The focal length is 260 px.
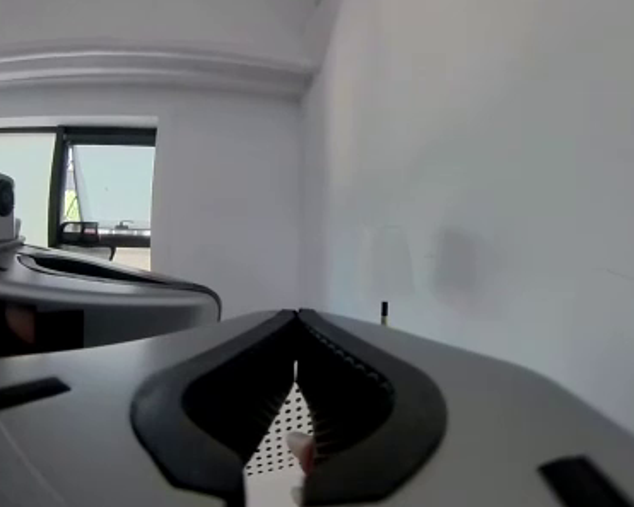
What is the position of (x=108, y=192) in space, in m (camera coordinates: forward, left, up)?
(1.669, 1.666, 0.406)

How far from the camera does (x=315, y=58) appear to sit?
4.066ft

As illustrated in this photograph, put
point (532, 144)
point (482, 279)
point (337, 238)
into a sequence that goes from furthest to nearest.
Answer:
point (337, 238) > point (482, 279) > point (532, 144)

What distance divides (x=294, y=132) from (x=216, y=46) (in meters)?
0.823

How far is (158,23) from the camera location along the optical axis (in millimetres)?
1140

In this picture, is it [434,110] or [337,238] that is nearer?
[434,110]

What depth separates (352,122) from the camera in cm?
101.0

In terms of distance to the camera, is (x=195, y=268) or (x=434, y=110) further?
(x=195, y=268)

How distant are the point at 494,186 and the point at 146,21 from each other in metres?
2.237

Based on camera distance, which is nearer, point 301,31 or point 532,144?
point 532,144

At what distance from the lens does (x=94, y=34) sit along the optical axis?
100.1cm

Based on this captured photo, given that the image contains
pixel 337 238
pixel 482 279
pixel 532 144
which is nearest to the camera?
pixel 532 144

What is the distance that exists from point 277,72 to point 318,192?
82.6cm

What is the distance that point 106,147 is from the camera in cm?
155.2

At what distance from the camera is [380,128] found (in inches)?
33.00

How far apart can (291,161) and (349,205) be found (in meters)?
0.841

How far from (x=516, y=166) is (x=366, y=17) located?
0.884 m

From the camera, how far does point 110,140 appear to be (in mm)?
1489

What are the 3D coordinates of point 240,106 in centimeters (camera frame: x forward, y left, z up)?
(156.6, 54.7, 101.7)

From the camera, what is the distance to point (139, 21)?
1.090 m

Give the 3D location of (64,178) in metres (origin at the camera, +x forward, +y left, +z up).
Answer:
(1.475, 2.018, 0.472)

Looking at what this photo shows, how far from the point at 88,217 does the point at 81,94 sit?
106.6cm

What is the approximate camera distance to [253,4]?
1.333 meters
